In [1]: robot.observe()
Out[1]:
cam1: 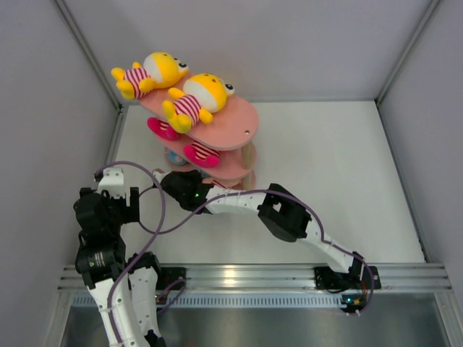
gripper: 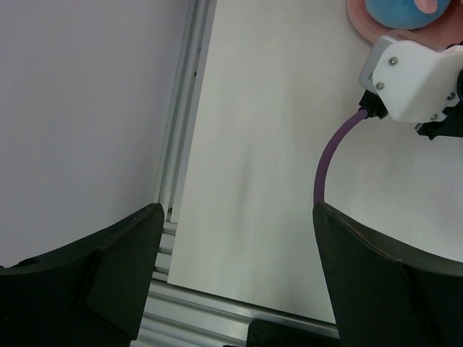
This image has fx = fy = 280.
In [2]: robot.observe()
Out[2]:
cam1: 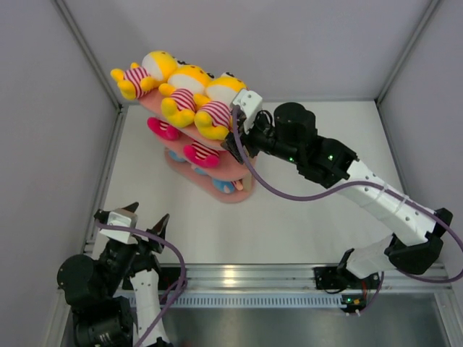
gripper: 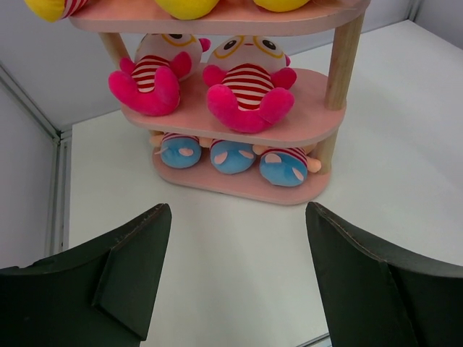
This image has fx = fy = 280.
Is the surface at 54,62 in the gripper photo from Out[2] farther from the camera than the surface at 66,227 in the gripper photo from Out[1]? Yep
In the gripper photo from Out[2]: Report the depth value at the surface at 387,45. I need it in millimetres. 845
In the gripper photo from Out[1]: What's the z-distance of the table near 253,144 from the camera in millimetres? 402
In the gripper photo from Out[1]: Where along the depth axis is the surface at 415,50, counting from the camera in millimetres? 183
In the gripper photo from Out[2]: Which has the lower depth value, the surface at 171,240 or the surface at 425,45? surface at 171,240
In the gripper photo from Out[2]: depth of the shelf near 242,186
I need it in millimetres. 569
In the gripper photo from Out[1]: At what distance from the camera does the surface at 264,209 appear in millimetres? 381
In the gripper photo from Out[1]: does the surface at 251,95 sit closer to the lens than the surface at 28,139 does Nope
